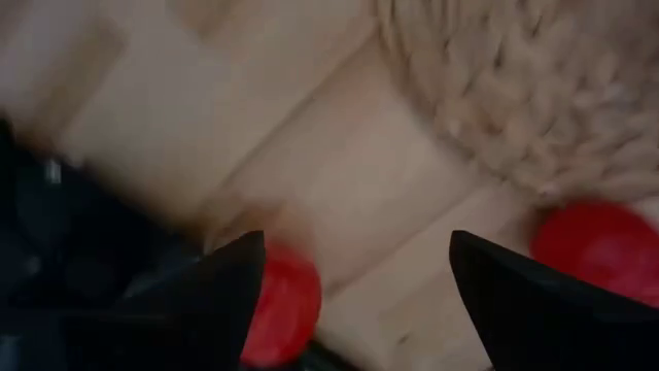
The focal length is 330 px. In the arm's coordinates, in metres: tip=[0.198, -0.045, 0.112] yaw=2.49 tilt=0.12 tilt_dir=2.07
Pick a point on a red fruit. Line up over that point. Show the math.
Red fruit: pixel (595, 241)
Where the gripper would land: (324, 140)
Error right in the picture ≈ 0.176 m
Error up in the picture ≈ -0.059 m
Picture right, in the arm's axes = (cos(yaw), sin(yaw)) = (cos(2.49), sin(2.49)) = (-0.795, 0.606)
Picture up, in the arm's axes = (-sin(yaw), cos(yaw)) = (-0.606, -0.795)
Move = error right * picture right + error up * picture up = 0.176 * (-0.795, 0.606) + (-0.059) * (-0.606, -0.795) = (-0.104, 0.154) m
Goal = tip + move = (0.198, -0.045) + (-0.104, 0.154) = (0.094, 0.109) m
Length of the move = sqrt((-0.104)^2 + 0.154^2) = 0.186 m
Already lined up (within 0.02 m)? 0.186 >= 0.02, so no
